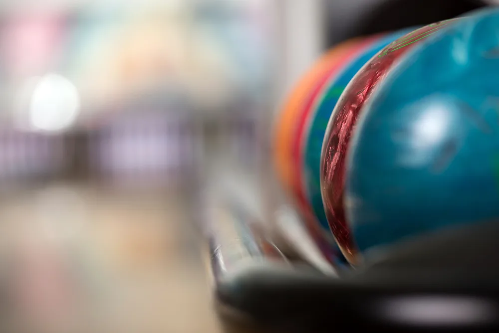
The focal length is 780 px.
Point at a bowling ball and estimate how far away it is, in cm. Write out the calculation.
Pixel: (348, 121)
Edges: (330, 227), (414, 30)
Size in pixels = sqrt((414 - 330)^2 + (227 - 30)^2) = 214 px
Actual size ≈ 17.5 cm
Depth = focal length * actual size / size in pixels = 780 * 17.5 / 214 = 63.8 cm
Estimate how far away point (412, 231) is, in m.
0.602
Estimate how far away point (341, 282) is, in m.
0.585
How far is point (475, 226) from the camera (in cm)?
58.0
